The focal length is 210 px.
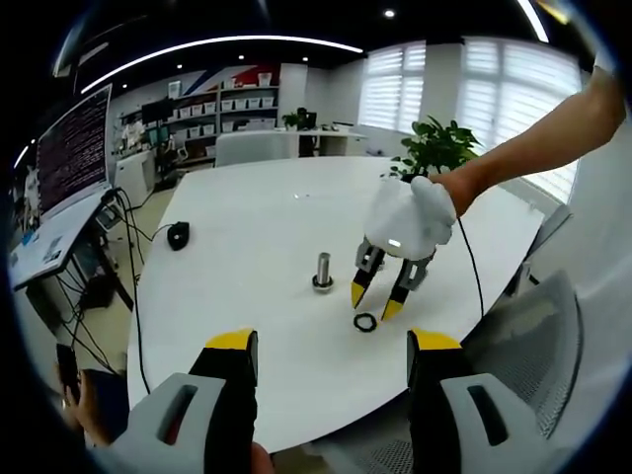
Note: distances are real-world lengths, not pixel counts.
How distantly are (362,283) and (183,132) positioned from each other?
187.17 inches

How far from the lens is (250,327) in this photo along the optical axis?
0.894 feet

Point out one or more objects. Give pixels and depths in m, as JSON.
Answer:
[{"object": "washer", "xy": [365, 322], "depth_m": 0.297}, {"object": "bolt", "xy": [323, 272], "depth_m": 0.326}]

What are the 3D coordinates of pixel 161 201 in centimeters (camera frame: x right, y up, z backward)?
(-233.2, 55.4, -223.0)

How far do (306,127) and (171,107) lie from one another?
92.63 inches

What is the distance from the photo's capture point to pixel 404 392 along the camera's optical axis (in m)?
0.206

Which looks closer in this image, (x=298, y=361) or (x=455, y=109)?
(x=298, y=361)

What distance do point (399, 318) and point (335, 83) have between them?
538.7cm

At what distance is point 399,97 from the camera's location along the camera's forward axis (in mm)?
2669

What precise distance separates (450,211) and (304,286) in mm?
263

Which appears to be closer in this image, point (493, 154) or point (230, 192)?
point (493, 154)

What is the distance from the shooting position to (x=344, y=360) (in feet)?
0.798

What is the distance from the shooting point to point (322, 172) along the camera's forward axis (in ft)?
3.130

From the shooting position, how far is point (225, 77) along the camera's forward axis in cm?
303.4

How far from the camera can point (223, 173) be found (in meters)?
0.907

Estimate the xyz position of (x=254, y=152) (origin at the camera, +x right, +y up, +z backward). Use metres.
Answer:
(-0.416, 0.506, -1.068)

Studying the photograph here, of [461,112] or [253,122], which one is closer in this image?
[461,112]

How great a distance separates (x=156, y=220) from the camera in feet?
5.935
